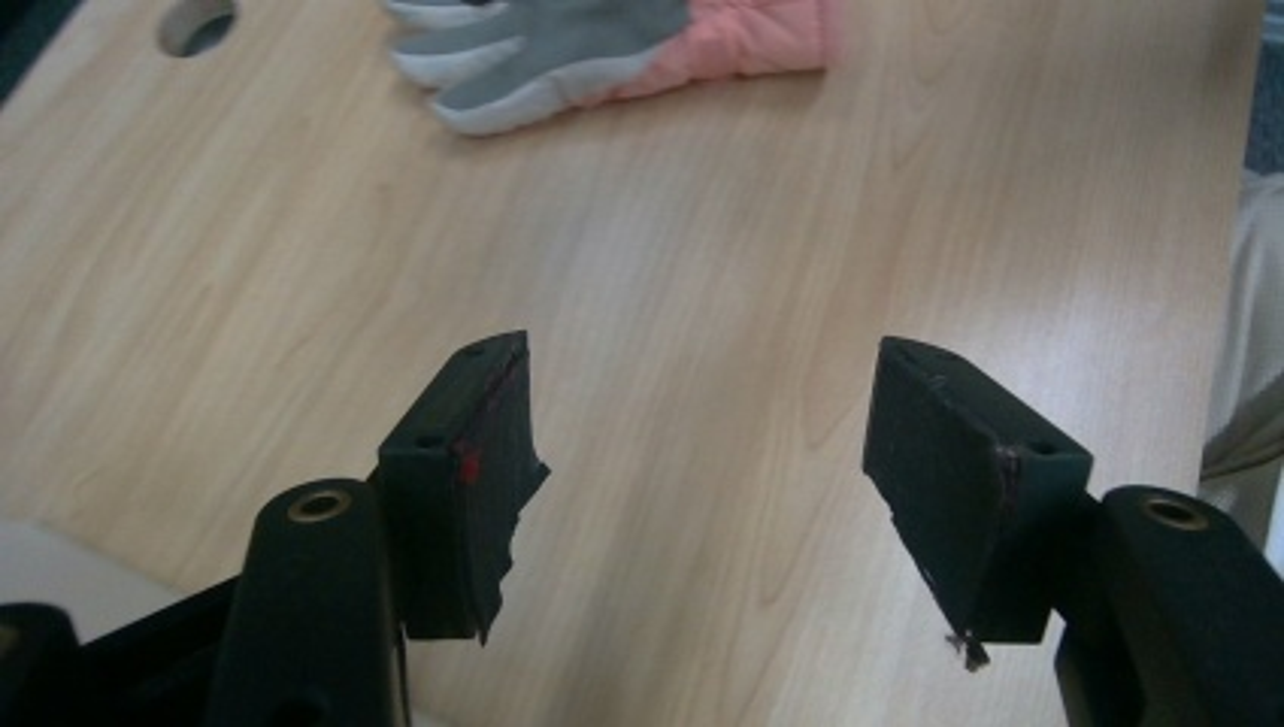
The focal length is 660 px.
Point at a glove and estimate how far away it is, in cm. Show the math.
Pixel: (528, 59)
Endpoints: (401, 68), (822, 68)
Size in pixels = 822 − 401 = 421 px
Real size ≈ 19.2 cm
Depth = focal length × real size / size in pixels = 660 × 19.2 / 421 = 30.1 cm
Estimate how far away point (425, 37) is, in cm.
30.5
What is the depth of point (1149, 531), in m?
0.066
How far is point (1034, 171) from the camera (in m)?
0.270
